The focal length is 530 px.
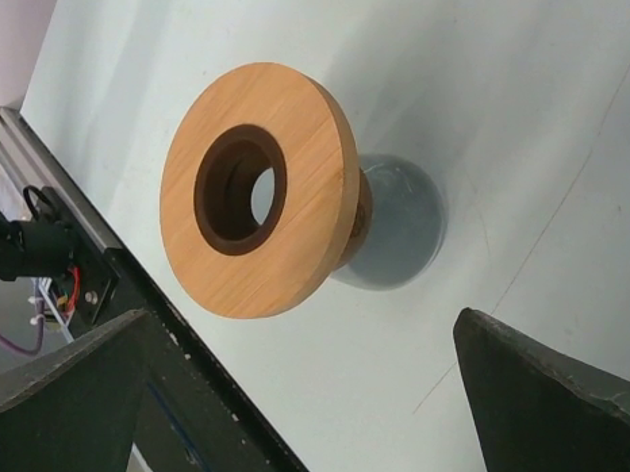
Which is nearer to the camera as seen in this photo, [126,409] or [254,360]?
[126,409]

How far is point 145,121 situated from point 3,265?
204 mm

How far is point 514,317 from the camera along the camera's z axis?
30.5cm

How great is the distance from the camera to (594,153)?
0.288 m

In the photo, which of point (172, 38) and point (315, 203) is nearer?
point (315, 203)

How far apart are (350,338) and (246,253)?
0.515 feet

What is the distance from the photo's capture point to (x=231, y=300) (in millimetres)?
243

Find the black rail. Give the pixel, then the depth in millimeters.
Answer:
(207, 379), 459 millimeters

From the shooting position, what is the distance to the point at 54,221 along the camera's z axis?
61.1 centimetres

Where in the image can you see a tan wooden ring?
[262, 210]

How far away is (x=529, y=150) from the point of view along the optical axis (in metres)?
0.309

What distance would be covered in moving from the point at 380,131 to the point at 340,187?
6.72 inches

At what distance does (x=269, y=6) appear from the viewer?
0.448 m

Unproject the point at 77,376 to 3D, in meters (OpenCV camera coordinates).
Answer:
(-0.046, 0.027, 0.100)

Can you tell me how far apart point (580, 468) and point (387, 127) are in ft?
1.010

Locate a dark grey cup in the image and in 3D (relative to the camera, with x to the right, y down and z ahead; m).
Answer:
(399,223), at (0.057, -0.008, 0.356)

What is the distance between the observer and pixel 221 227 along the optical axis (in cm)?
25.9

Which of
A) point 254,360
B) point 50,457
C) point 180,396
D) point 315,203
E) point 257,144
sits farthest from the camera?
point 180,396

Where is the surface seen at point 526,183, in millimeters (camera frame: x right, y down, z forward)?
(122, -30, 308)

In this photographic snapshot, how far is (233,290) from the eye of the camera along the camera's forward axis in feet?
0.799
